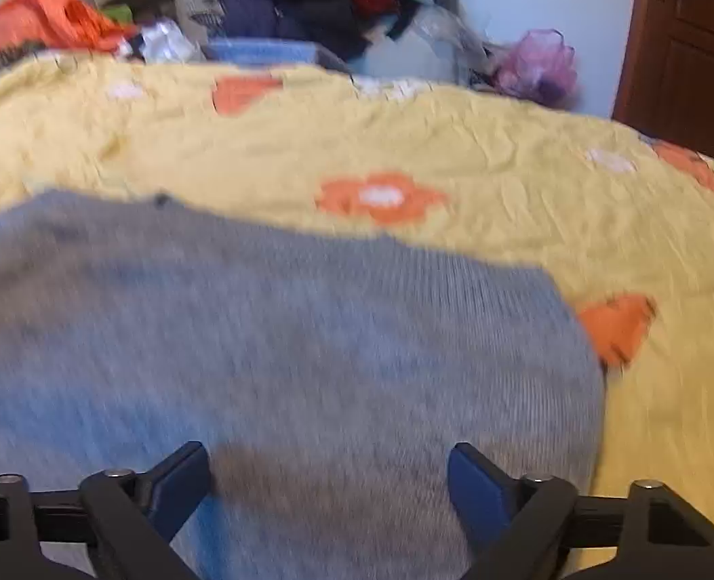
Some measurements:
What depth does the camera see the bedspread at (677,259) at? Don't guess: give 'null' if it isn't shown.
Roughly 0.336 meters

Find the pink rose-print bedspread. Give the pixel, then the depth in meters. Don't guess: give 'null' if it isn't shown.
null

